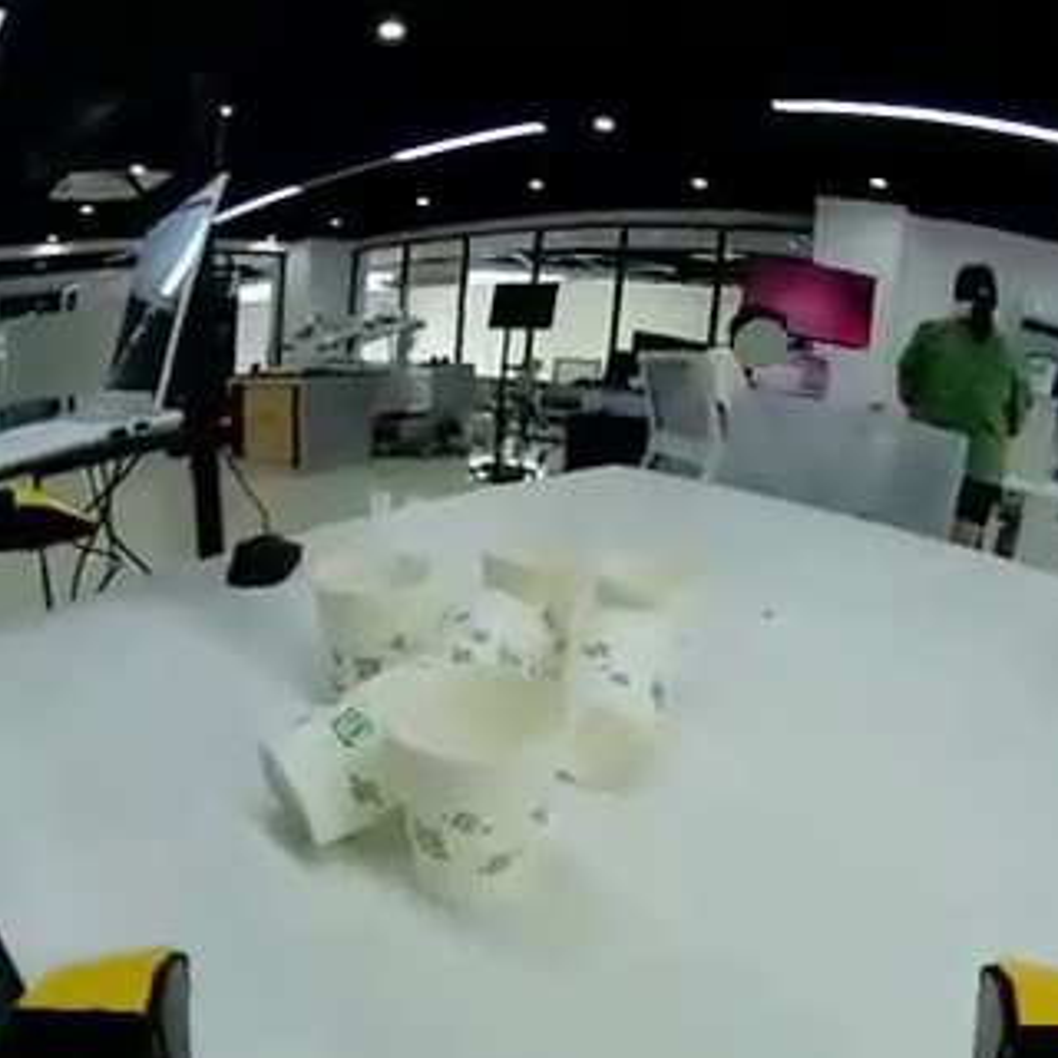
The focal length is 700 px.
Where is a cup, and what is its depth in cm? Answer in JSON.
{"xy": [477, 738], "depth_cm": 24.9}
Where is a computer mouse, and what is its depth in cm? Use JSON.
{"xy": [262, 560], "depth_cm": 61.5}
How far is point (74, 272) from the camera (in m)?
4.300
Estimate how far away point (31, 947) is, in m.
0.201
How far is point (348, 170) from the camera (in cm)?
436.7
